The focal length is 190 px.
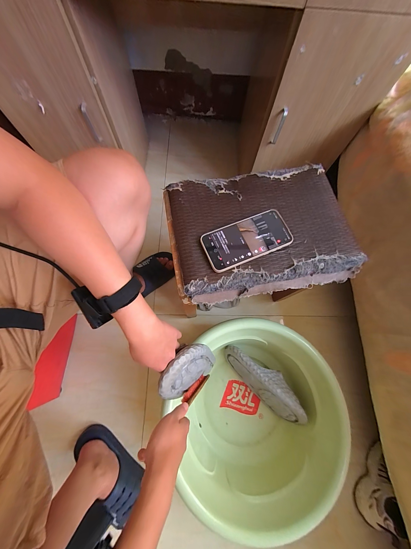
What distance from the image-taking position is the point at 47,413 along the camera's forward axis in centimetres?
62.9

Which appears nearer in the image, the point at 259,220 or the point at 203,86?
the point at 259,220

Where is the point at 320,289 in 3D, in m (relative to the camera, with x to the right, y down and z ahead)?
(0.473, 0.062, 0.794)

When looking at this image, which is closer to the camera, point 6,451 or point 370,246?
point 6,451

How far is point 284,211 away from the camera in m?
0.396

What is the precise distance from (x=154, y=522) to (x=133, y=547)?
1.10 inches

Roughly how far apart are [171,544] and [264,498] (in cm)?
31.5

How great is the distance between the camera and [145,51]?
900 millimetres

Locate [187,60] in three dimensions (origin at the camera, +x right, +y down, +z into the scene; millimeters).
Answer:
(-85, -1002, 907)

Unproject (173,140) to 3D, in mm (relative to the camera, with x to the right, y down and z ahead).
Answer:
(-175, -740, 1073)

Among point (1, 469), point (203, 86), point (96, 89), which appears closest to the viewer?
point (1, 469)

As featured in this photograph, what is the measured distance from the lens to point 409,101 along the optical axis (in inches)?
19.83

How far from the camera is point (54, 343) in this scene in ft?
1.909

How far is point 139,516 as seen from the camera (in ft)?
0.721

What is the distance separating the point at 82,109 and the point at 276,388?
3.146 feet

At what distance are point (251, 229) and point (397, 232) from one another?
42.4 centimetres

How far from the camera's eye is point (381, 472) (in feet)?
1.883

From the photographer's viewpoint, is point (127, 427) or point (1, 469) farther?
point (127, 427)

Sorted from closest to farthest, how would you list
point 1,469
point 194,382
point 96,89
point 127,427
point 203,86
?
point 1,469, point 194,382, point 96,89, point 127,427, point 203,86

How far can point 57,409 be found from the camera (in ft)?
2.082

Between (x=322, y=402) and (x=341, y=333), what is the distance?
1.015 feet

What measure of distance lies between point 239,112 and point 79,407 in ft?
5.154

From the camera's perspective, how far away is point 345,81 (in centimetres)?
50.2
